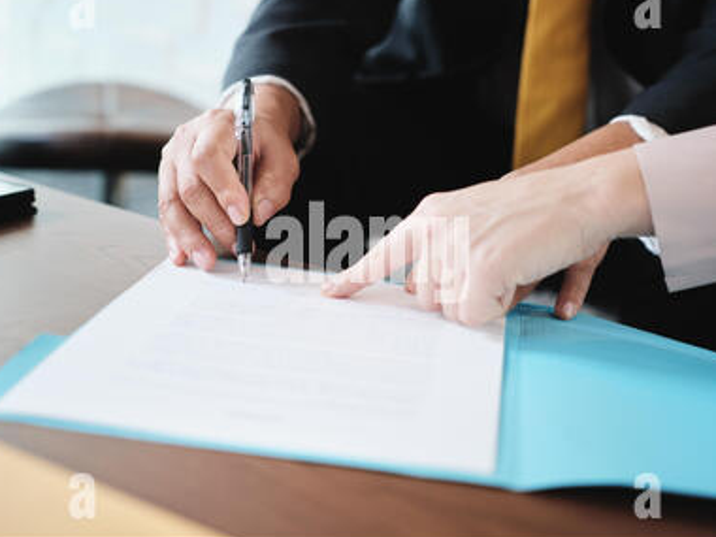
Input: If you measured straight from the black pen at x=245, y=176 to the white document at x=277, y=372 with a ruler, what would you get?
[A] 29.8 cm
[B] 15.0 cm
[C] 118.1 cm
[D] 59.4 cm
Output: [B] 15.0 cm
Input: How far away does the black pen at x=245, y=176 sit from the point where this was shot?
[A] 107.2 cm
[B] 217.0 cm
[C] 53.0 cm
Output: [C] 53.0 cm
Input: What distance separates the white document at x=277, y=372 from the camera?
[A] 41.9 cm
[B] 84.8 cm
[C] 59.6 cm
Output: [A] 41.9 cm
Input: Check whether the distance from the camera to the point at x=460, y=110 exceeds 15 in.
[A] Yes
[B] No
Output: [A] Yes
